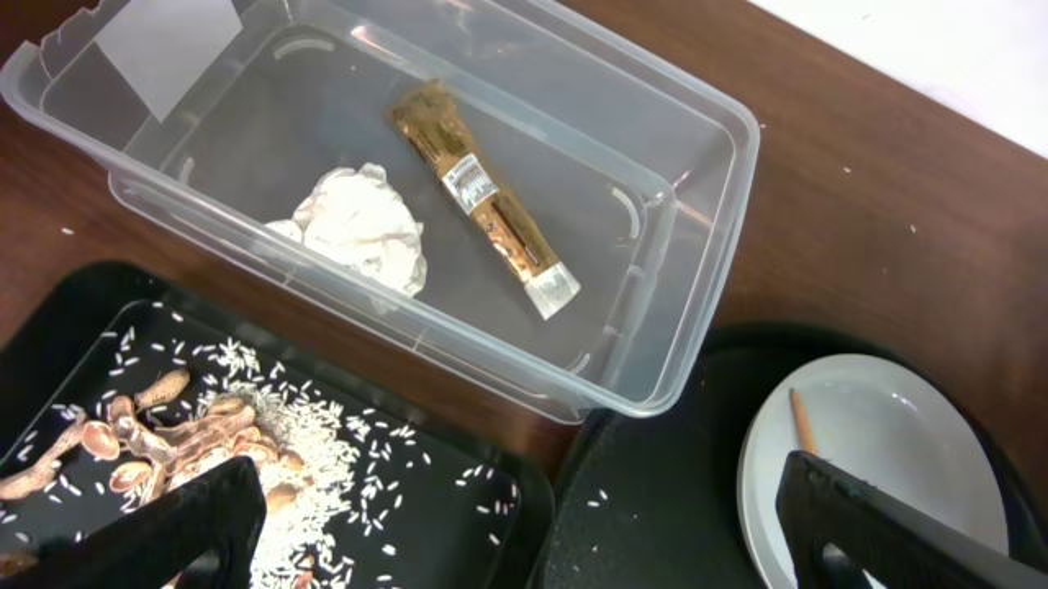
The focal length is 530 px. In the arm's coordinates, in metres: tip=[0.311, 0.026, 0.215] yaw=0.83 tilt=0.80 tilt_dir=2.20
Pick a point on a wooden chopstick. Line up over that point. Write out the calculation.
Wooden chopstick: at (795, 395)
Spot straight below the gripper: (444, 474)
Error right in the picture ≈ 0.227 m
Error up in the picture ≈ 0.051 m
Picture right, in the arm's axes = (cos(yaw), sin(yaw)) = (cos(0.83), sin(0.83)) = (0.675, 0.738)
Picture up, in the arm's axes = (-sin(yaw), cos(yaw)) = (-0.738, 0.675)
Move = error right × picture right + error up × picture up = 0.227 × (0.675, 0.738) + 0.051 × (-0.738, 0.675) = (0.116, 0.202) m
Goal = tip + move = (0.311, 0.026) + (0.116, 0.202) = (0.427, 0.228) m
Distance to move = √(0.116² + 0.202²) = 0.233 m
Lined up before the move (within 0.02 m)? 0.233 ≥ 0.02, so no
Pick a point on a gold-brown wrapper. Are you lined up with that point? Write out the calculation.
Gold-brown wrapper: at (428, 120)
Spot straight below the gripper: (444, 474)
Error right in the picture ≈ -0.024 m
Error up in the picture ≈ 0.215 m
Picture right, in the arm's axes = (cos(yaw), sin(yaw)) = (cos(0.83), sin(0.83)) = (0.675, 0.738)
Picture up, in the arm's axes = (-sin(yaw), cos(yaw)) = (-0.738, 0.675)
Move = error right × picture right + error up × picture up = -0.024 × (0.675, 0.738) + 0.215 × (-0.738, 0.675) = (-0.175, 0.127) m
Goal = tip + move = (0.311, 0.026) + (-0.175, 0.127) = (0.136, 0.153) m
Distance to move = √((-0.175)² + 0.127²) = 0.216 m
Lined up (within 0.02 m)? 0.216 ≥ 0.02, so no
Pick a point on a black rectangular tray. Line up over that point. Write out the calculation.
Black rectangular tray: at (110, 300)
Spot straight below the gripper: (444, 474)
Error right in the picture ≈ -0.185 m
Error up in the picture ≈ 0.087 m
Picture right, in the arm's axes = (cos(yaw), sin(yaw)) = (cos(0.83), sin(0.83)) = (0.675, 0.738)
Picture up, in the arm's axes = (-sin(yaw), cos(yaw)) = (-0.738, 0.675)
Move = error right × picture right + error up × picture up = -0.185 × (0.675, 0.738) + 0.087 × (-0.738, 0.675) = (-0.189, -0.078) m
Goal = tip + move = (0.311, 0.026) + (-0.189, -0.078) = (0.122, -0.052) m
Distance to move = √((-0.189)² + (-0.078)²) = 0.204 m
Lined up before the move (within 0.02 m)? 0.204 ≥ 0.02, so no
